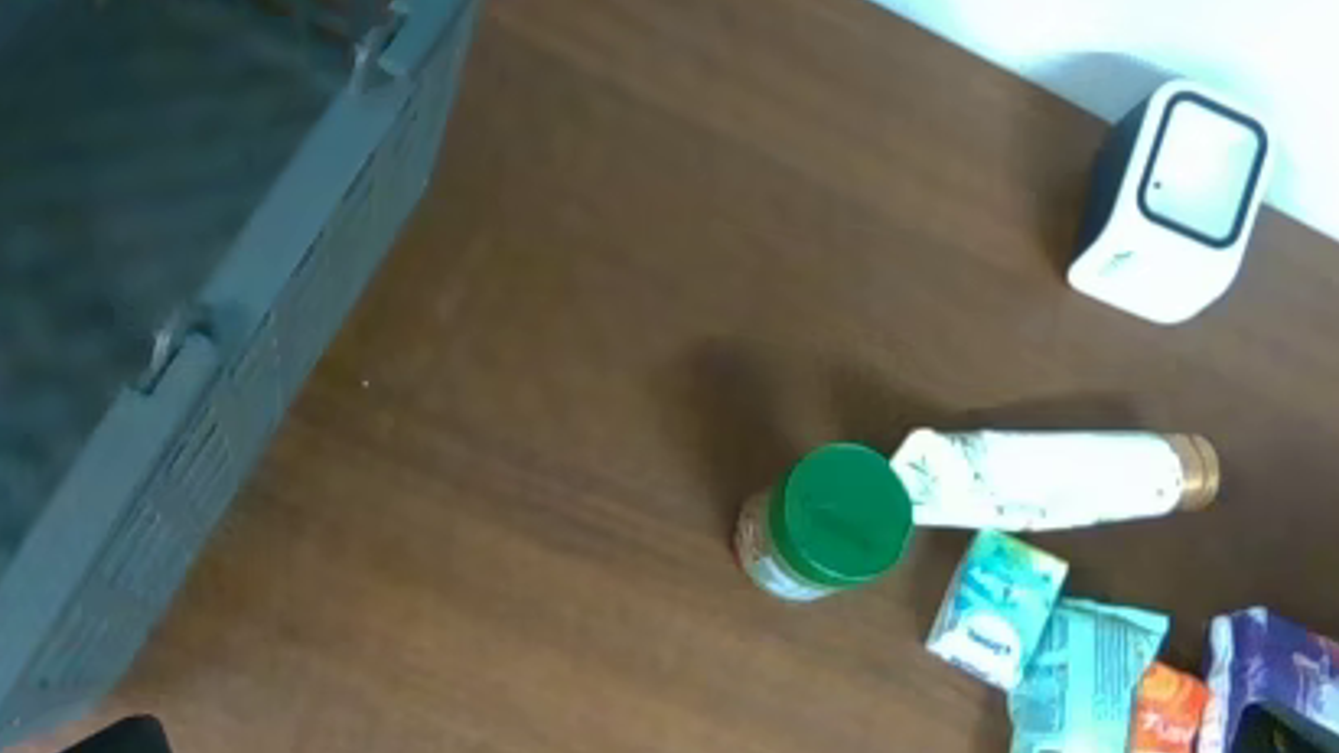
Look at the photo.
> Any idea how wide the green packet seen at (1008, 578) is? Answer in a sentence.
Measured across, the green packet seen at (1008, 578) comes to 2.2 in.
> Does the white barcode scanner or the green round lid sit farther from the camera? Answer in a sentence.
Of the white barcode scanner and the green round lid, the more distant from the viewpoint is the white barcode scanner.
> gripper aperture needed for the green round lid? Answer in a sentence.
The real-world width of the green round lid is close to 2.7 in.
